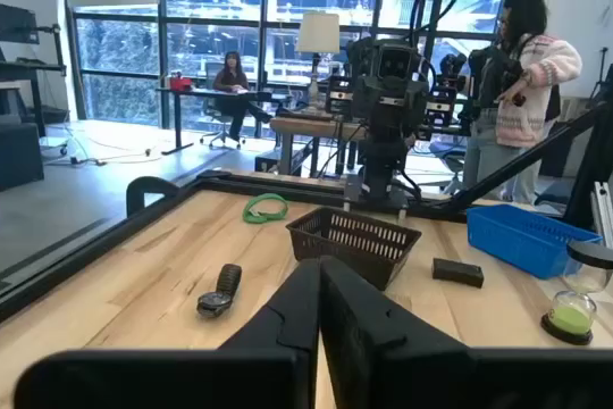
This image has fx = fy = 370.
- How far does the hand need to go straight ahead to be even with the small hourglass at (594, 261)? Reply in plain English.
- About 23.5 centimeters along the axis.
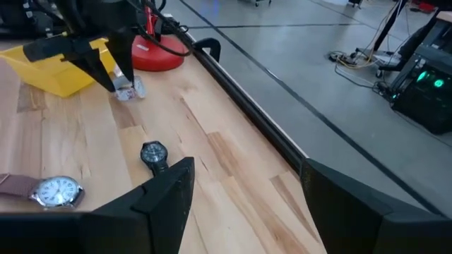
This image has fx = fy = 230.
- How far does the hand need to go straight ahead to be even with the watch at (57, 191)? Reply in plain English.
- About 12.0 centimeters along the axis.
